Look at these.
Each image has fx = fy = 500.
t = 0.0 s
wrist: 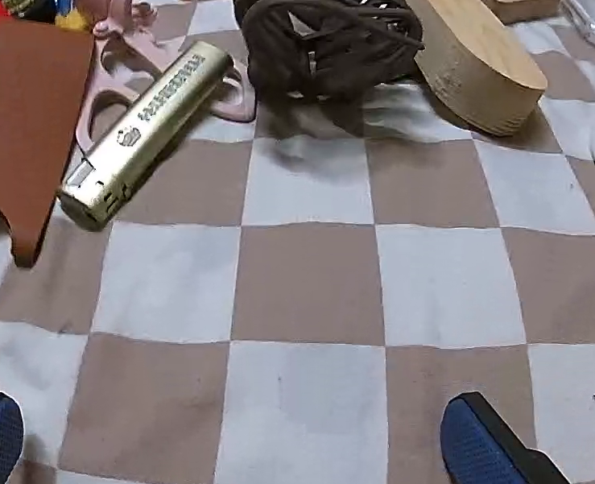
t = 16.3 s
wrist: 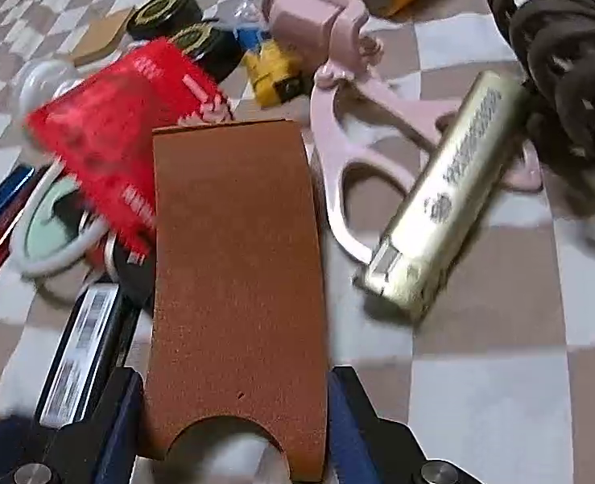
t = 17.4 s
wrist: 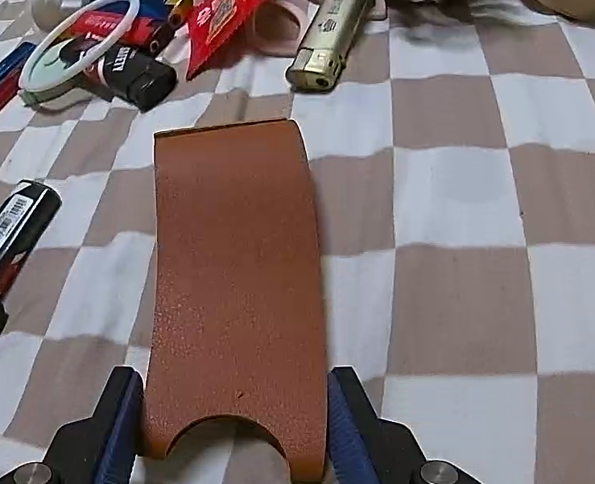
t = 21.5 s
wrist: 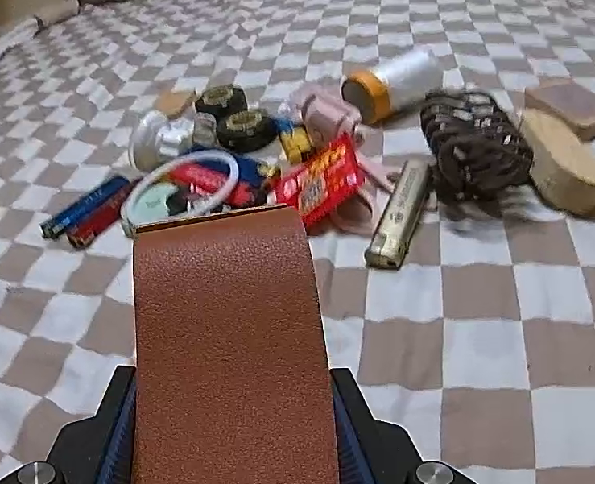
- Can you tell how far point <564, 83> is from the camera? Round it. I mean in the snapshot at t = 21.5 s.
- ~38 cm.
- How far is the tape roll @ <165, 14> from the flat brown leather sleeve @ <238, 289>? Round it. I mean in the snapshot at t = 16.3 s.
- ~22 cm.
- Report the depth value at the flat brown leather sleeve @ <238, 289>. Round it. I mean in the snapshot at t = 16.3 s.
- ~13 cm.
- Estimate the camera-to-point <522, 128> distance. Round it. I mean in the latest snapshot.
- ~30 cm.
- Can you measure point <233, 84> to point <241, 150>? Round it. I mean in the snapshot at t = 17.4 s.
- ~7 cm.
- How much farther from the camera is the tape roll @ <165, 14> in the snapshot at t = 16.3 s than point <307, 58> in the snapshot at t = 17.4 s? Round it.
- 8 cm.
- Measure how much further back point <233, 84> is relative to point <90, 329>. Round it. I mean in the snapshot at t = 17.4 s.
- ~5 cm.
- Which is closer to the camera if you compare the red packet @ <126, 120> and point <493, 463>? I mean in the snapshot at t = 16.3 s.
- Point <493, 463>.
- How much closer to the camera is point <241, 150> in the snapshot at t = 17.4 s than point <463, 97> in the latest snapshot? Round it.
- 17 cm.
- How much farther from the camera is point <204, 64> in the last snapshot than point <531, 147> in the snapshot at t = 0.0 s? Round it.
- 40 cm.
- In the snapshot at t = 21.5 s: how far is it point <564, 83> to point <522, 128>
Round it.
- ~14 cm.
